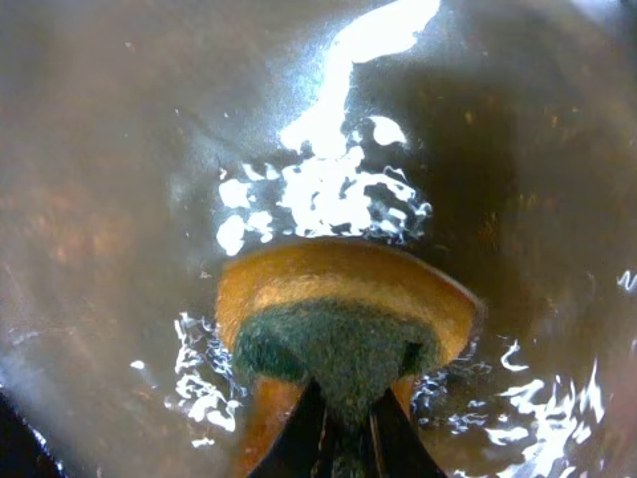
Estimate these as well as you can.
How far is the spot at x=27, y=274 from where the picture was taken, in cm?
~11.5 centimetres.
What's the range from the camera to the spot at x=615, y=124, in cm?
~8.2 centimetres.
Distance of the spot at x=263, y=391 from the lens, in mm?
~93 millimetres.
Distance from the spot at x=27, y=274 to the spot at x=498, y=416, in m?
~0.119 metres.
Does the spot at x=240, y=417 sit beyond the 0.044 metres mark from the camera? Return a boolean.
True
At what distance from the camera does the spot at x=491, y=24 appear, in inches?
~3.2 inches.
